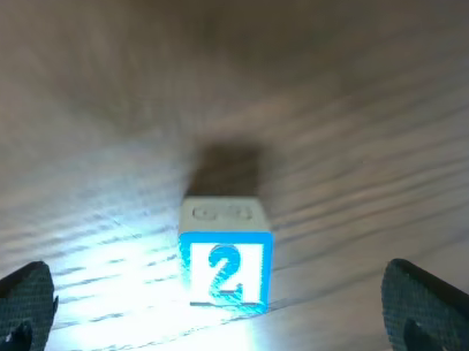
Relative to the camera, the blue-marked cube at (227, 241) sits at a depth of 114mm.
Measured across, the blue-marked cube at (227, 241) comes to 28mm.
